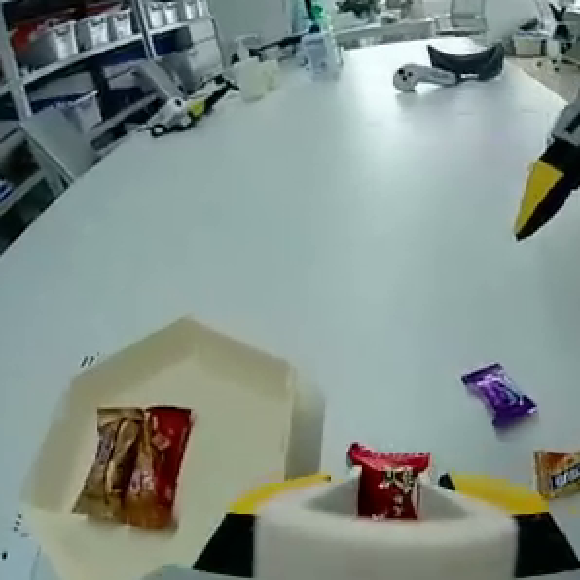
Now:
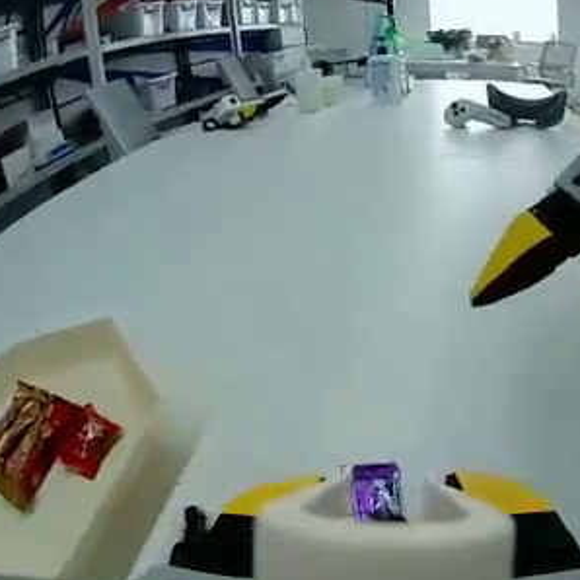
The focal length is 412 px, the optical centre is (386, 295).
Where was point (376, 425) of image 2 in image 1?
[467, 341]
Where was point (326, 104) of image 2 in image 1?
[268, 89]
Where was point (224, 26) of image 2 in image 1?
[136, 33]
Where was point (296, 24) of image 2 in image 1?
[204, 18]
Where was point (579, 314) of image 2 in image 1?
[571, 235]
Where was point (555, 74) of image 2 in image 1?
[468, 23]
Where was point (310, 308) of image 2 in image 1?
[363, 268]
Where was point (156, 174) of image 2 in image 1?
[127, 187]
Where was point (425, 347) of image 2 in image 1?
[475, 277]
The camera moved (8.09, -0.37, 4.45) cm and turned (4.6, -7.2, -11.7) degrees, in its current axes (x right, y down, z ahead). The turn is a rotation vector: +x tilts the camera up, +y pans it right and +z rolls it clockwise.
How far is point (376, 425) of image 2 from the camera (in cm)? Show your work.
Match in image 1: (467, 341)
Lens distortion: small
With the camera's turn undone = (467, 341) rotated by (-4.6, 7.2, 11.7) degrees = (508, 398)
Disparity in x = 508 - 376 = 132 px
Pixels from centre = 508 - 386 = 122 px
Depth = (focal length * move right - pixels from centre * move ahead) / disparity = (412 * 8.09 - 122 * 4.45) / 132 = (3333.08 - 542.9) / 132 = 2790.18 / 132 = 21.1 cm
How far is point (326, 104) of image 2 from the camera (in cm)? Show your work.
Match in image 1: (268, 89)
Lens distortion: too large to triangulate
Depth: about 105.6 cm
